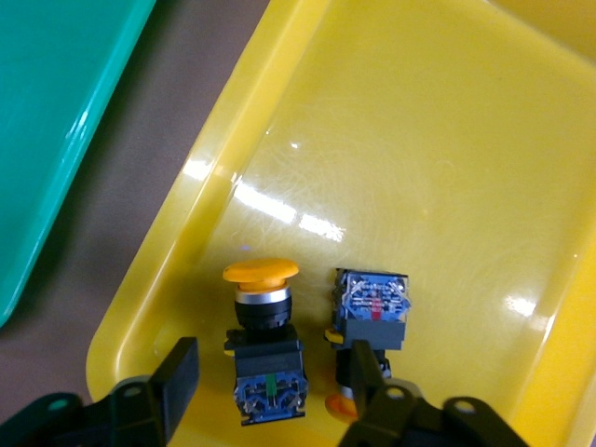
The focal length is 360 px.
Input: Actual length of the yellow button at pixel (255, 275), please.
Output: 3.5 cm
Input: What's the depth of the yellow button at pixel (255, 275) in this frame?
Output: 17.5 cm
